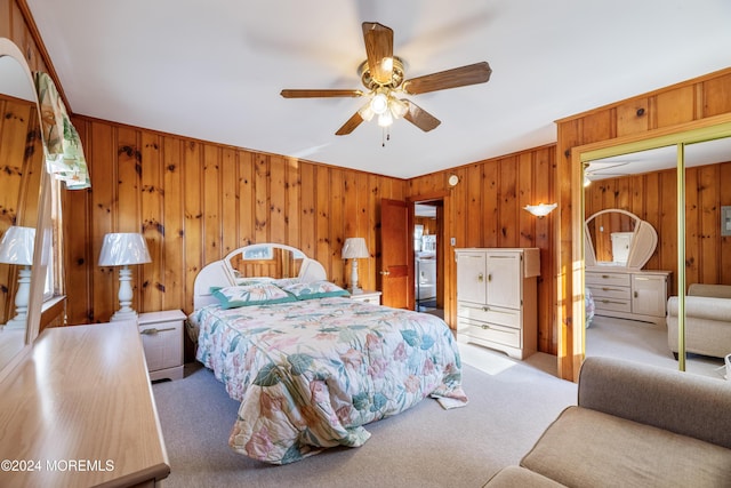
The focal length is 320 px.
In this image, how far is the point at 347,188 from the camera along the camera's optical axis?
4730mm

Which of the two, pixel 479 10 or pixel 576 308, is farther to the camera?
pixel 576 308

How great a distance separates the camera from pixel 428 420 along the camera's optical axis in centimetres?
229

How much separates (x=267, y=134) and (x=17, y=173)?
242 centimetres

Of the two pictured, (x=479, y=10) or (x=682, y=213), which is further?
(x=682, y=213)

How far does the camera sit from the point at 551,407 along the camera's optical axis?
245 centimetres

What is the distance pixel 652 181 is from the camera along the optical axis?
8.27ft

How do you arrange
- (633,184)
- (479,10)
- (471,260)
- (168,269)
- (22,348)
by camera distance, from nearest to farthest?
(22,348), (479,10), (633,184), (168,269), (471,260)

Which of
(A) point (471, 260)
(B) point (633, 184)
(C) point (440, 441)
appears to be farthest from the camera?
(A) point (471, 260)

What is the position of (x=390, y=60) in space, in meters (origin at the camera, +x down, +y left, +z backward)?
(-0.94, -0.13, -1.65)

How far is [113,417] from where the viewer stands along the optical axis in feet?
2.69

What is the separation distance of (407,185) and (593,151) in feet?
9.83

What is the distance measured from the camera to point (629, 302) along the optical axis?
2.69 meters

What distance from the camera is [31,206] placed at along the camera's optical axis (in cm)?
117

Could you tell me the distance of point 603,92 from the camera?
7.96 ft

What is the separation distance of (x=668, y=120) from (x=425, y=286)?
489cm

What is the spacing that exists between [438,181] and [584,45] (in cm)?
307

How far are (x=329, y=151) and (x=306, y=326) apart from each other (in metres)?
2.27

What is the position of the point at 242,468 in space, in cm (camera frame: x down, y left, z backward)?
(127, 70, -182)

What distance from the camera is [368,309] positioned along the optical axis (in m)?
3.07

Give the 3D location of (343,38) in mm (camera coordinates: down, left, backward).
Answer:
(-1159, 126, -1809)

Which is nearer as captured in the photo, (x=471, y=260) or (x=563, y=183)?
(x=563, y=183)

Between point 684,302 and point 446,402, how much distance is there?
6.29 ft
